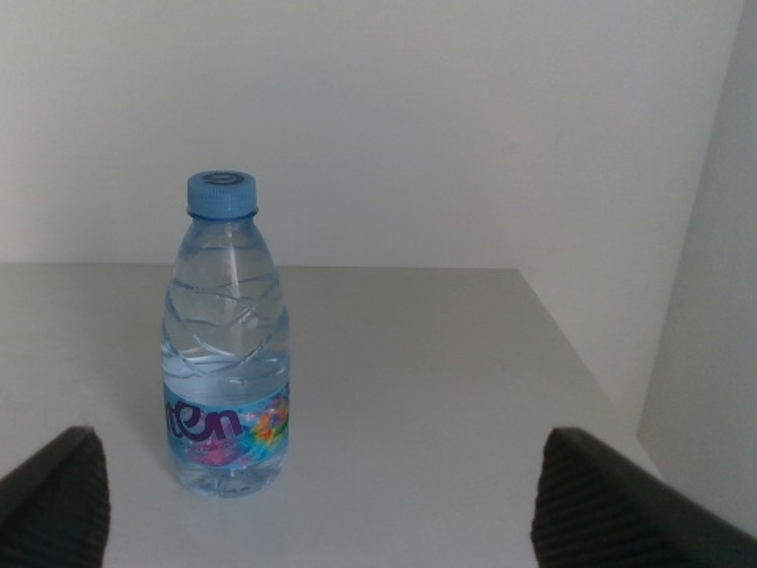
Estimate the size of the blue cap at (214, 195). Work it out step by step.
True size ~ 3.1 cm
Edge pixels: (188, 195), (256, 195)
Size in pixels = 256 - 188 = 68 px
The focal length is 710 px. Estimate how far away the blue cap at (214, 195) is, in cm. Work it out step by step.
Depth = focal length * true size / size in pixels = 710 * 3.1 / 68 = 32.4 cm
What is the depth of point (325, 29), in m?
0.57
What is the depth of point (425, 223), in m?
0.65
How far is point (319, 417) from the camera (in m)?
0.45
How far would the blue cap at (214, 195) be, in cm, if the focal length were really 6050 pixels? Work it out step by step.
Depth = focal length * true size / size in pixels = 6050 * 3.1 / 68 = 275.8 cm
